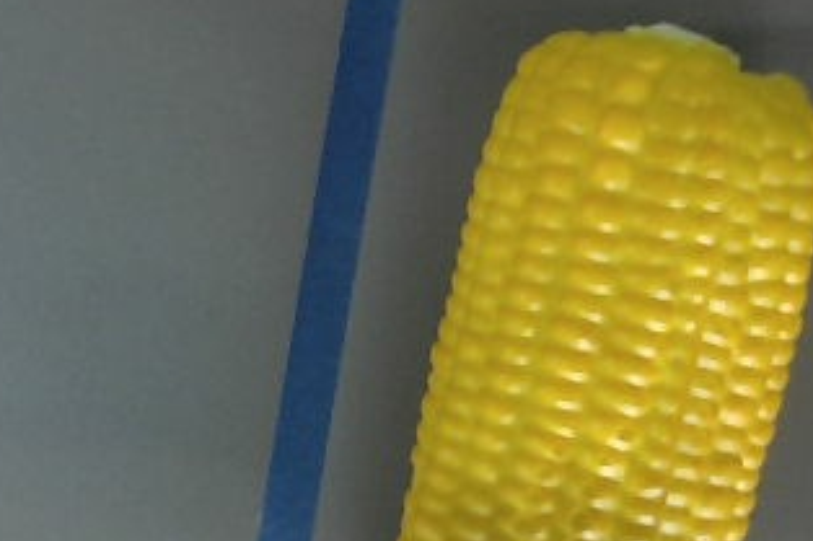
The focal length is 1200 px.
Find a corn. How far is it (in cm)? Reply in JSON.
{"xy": [620, 324], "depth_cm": 16.2}
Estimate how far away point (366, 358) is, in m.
0.212
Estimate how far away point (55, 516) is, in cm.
22.1
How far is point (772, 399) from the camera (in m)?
0.173
